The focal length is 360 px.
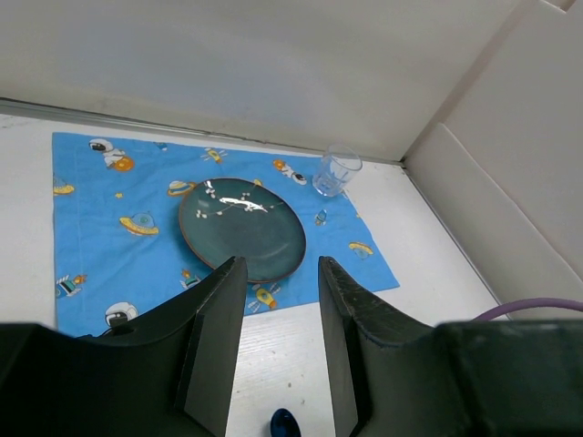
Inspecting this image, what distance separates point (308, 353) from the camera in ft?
1.657

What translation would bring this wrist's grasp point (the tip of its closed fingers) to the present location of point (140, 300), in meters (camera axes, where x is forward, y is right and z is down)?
(0.299, -0.188, 0.081)

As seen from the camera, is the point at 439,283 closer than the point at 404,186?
Yes

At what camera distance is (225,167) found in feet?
2.235

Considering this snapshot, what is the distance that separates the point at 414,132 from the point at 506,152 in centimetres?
24.6

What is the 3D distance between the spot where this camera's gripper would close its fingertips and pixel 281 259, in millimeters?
429

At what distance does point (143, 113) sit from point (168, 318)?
68.0 cm

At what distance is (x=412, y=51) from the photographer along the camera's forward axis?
779mm

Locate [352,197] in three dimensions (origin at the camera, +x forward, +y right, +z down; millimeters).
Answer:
(813, 134, -61)

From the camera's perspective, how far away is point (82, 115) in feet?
2.015

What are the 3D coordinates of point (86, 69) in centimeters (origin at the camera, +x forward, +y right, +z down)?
(57.4, -33.8, -25.1)

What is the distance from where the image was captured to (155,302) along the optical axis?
456mm

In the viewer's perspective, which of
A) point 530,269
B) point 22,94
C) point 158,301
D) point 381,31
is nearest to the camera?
point 158,301

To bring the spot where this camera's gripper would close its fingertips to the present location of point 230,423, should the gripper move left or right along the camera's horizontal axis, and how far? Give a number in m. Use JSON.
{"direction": "left", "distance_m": 0.066}

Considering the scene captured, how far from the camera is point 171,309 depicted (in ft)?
0.288

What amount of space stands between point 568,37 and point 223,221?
782mm

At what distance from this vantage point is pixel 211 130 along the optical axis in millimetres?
752

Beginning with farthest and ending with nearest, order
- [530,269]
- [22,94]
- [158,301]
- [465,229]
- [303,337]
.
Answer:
[465,229] > [530,269] > [22,94] > [303,337] > [158,301]

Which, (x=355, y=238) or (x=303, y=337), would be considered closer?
(x=303, y=337)

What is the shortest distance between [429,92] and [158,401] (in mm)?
981

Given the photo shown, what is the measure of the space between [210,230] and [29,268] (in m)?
0.235

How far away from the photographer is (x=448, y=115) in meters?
0.956

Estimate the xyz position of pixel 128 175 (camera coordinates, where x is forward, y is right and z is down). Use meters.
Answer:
(0.570, -0.265, -0.078)

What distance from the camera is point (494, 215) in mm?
852

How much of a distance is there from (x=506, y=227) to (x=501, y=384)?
3.053ft

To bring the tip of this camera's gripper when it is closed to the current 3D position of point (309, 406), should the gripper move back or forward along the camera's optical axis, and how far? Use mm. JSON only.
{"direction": "forward", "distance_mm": 307}
